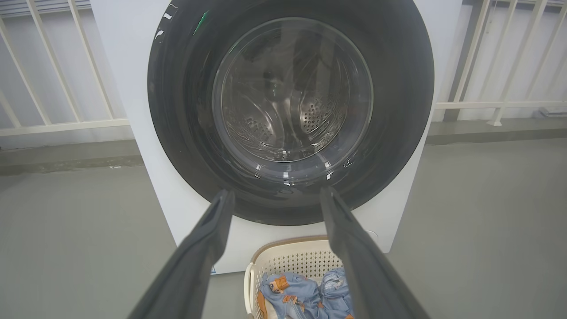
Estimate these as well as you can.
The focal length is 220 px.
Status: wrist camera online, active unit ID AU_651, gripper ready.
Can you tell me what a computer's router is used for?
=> A router passes data between networks, such as between a home network and the internet.
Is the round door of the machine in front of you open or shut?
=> The round door is shut.
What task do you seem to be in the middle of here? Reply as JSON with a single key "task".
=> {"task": "doing laundry"}
In terms of depth, which comes first from the camera: the basket at pixel <293, 259> or the door at pixel <176, 133>?
=> door
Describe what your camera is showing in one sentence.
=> A white front-loading machine with a round dark-rimmed door stands on a grey floor between white railings, with a basket of blue and orange fabric in front of it and two gripper fingers in view.
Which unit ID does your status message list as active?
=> The active unit ID is AU_651.
Range to the point at <488, 218>? In centimeters, please.
=> 74.6
